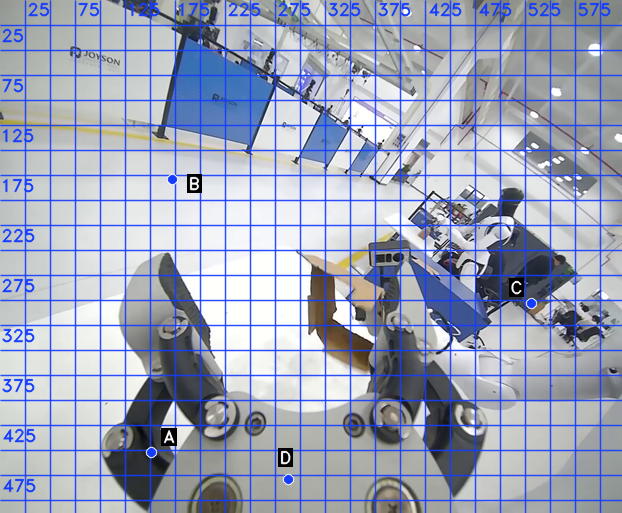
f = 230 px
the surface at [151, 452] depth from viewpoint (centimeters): 7
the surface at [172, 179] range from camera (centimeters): 213
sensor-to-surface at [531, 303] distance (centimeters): 486
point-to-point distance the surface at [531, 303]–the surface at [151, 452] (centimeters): 706
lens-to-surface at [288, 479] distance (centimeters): 5
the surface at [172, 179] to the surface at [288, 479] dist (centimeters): 255
